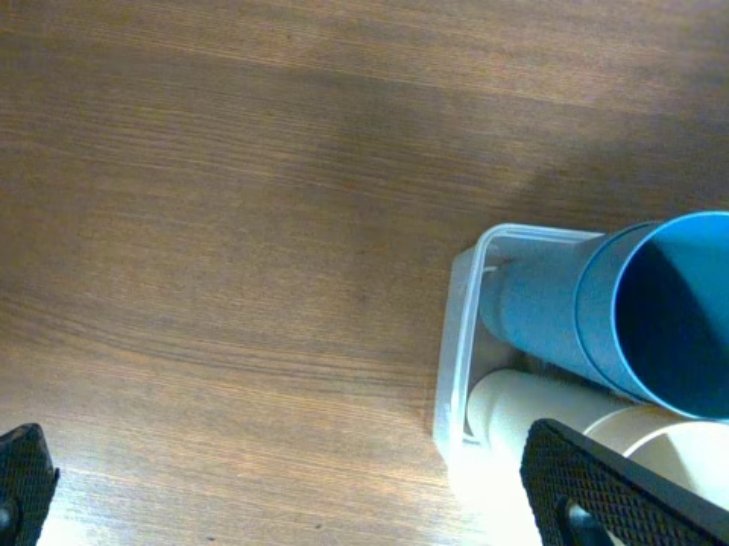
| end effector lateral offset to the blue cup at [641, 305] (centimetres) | 21.3 to the right |
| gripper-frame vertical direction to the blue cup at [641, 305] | down |
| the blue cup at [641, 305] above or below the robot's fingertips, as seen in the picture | above |
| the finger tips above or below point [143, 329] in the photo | below |
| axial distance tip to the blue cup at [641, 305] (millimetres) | 190 |
